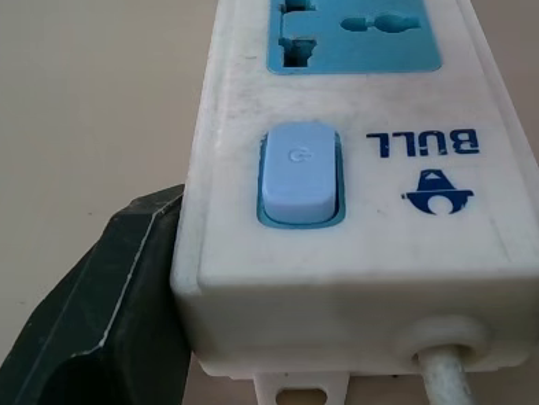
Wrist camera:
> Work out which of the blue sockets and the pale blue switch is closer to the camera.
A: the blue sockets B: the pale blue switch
B
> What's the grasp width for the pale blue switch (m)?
0.011m
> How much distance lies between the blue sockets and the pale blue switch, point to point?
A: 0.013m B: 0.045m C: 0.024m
B
